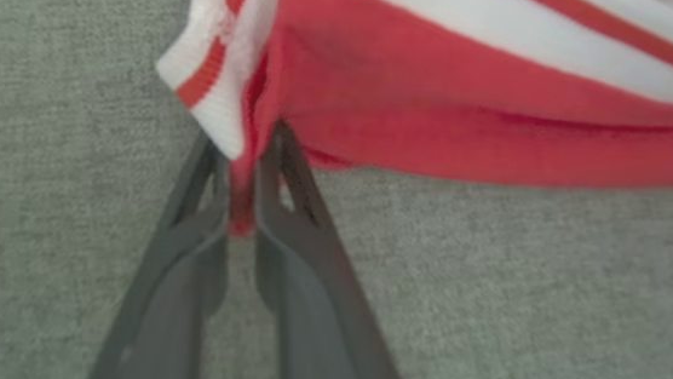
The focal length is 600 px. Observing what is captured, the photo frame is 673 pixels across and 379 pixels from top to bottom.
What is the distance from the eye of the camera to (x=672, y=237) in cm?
12.3

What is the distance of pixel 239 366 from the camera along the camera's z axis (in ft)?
0.34

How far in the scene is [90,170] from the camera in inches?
3.80

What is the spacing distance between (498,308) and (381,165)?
0.03 meters

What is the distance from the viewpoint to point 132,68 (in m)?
0.10

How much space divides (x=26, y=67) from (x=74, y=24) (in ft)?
0.04

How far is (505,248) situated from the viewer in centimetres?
11.5

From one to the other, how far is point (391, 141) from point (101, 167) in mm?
50

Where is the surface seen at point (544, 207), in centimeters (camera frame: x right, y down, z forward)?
(3.7, 0.3, 11.7)

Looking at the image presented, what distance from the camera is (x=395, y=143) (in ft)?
0.34

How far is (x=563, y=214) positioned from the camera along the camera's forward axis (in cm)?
11.8

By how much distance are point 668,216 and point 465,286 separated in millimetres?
43

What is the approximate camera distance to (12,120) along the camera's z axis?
3.69 inches

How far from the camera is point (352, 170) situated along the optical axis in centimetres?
10.8

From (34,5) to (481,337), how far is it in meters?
0.10

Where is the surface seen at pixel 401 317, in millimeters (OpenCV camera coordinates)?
(10, 21, 109)

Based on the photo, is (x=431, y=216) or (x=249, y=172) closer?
(x=249, y=172)

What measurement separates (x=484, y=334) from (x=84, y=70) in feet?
0.27

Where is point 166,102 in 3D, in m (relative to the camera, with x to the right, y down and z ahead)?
(-0.030, -0.015, 0.100)
